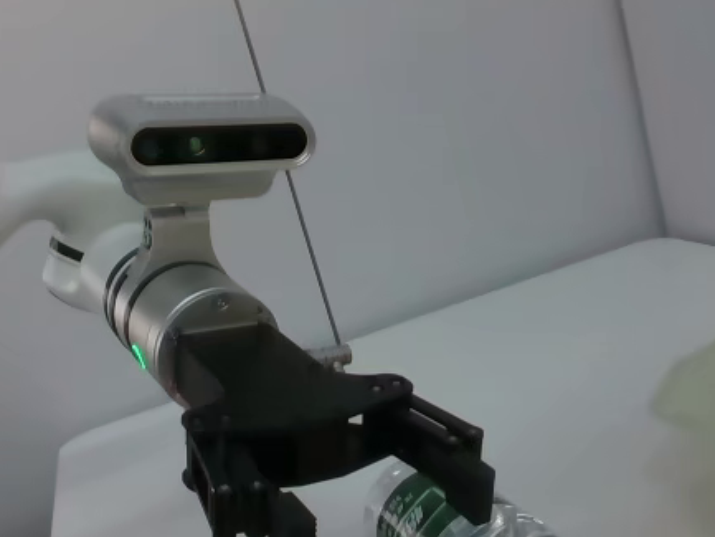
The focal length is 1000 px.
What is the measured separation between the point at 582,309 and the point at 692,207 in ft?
0.581

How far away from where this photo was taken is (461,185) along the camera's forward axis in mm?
923

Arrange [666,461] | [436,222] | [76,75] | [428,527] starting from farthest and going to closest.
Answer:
[436,222] > [76,75] > [666,461] > [428,527]

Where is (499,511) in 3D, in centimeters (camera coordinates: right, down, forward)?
(5.7, 9.8, 40.1)

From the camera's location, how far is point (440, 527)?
0.411 metres

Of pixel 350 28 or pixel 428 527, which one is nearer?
pixel 428 527

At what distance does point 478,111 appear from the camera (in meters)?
0.916

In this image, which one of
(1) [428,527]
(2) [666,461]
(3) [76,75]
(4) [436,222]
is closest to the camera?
(1) [428,527]

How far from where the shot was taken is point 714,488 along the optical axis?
49.6 centimetres

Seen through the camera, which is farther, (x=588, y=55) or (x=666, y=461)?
(x=588, y=55)

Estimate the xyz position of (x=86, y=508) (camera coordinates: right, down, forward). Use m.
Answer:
(-0.187, 0.166, 0.688)

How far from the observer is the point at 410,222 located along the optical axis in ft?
3.005

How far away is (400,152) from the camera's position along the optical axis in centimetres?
90.3

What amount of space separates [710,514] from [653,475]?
0.054m

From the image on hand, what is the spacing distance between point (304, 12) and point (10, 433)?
17.18 inches

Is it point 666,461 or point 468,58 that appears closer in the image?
point 666,461

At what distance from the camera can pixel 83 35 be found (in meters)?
0.817

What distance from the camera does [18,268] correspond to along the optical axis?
2.720 feet

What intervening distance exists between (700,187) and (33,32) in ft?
1.897

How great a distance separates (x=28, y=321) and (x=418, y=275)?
34.5 centimetres

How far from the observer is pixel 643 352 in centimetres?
69.6

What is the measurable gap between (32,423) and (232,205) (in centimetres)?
25.2

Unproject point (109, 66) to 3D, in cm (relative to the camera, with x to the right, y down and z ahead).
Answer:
(-20.3, -16.5, 82.6)
